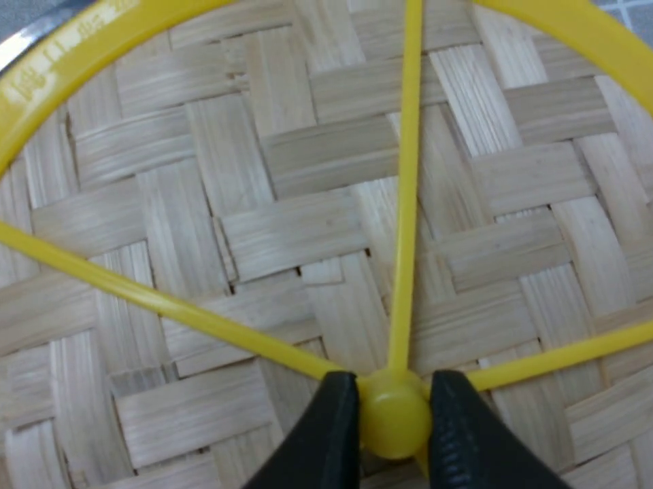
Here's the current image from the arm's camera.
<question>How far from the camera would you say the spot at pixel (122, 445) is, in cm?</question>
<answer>12.0 cm</answer>
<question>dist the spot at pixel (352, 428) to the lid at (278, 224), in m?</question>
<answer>0.051 m</answer>
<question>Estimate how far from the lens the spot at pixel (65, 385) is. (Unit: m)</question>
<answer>0.124 m</answer>
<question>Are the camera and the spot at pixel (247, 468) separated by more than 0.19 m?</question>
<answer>no</answer>
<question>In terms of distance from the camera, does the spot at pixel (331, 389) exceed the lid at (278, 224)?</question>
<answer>no</answer>
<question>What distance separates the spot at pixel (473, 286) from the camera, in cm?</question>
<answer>13.4 cm</answer>
